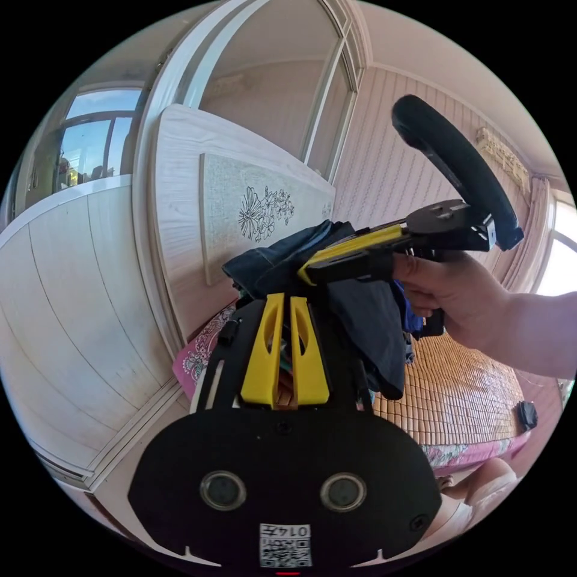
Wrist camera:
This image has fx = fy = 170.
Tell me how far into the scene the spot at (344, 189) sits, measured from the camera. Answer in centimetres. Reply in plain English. The depth of the spot at (344, 189) is 189.1 cm.
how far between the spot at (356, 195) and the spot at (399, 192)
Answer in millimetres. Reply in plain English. The direct distance between the spot at (356, 195) and the spot at (399, 192) works out to 556 mm.
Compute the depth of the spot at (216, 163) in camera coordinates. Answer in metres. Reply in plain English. The spot at (216, 163) has a depth from the camera of 0.355 m.
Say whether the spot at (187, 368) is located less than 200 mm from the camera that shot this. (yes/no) No.
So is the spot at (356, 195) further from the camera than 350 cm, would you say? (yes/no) No.
